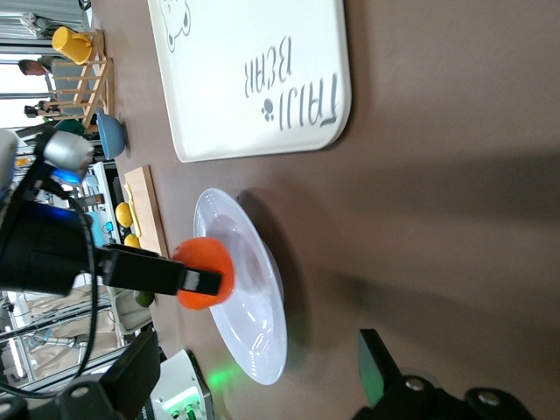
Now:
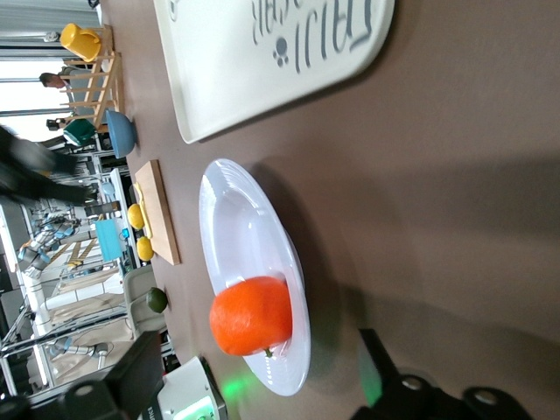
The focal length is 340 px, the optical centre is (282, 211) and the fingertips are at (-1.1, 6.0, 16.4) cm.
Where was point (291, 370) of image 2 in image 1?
[272, 363]
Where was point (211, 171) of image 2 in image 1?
[204, 199]
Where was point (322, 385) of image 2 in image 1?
[296, 376]
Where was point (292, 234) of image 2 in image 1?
[273, 252]
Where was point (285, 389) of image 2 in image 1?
[267, 379]
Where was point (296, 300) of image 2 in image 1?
[275, 308]
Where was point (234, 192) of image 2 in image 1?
[223, 217]
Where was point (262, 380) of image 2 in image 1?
[246, 371]
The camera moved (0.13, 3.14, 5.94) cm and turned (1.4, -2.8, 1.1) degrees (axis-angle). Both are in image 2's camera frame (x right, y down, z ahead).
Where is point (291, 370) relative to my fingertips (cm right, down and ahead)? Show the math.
Same point in image 1: (272, 363)
Lens distortion: small
Without the rotation = (272, 363) rotated by (-1.4, 2.8, -1.1) degrees = (292, 373)
Parallax in y = 373 − 370 = 3 px, too small to triangulate
Depth ≈ 27.0 cm
Right of the camera = (x − centre x) × depth ÷ focal length = (291 − 282) × 27.0 ÷ 340 = 0.7 cm
Down from the camera = (y − centre y) × depth ÷ focal length = (370 − 211) × 27.0 ÷ 340 = 12.6 cm
Offset = (right, down, depth) − fingertips = (0.7, 12.6, 27.0) − (-1.1, 6.0, 16.4) = (1.8, 6.6, 10.6) cm
Between the fingers? no
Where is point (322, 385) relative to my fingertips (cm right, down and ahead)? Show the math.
Same point in image 1: (296, 376)
Lens distortion: small
Without the rotation = (296, 376) rotated by (-1.4, 2.8, -1.1) degrees = (316, 387)
Parallax in x = 316 − 322 = -6 px, too small to triangulate
Depth ≈ 29.9 cm
Right of the camera ≈ 3.6 cm
Down from the camera ≈ 15.5 cm
Offset = (right, down, depth) − fingertips = (3.6, 15.5, 29.9) − (-1.1, 6.0, 16.4) = (4.7, 9.5, 13.5) cm
Between the fingers? no
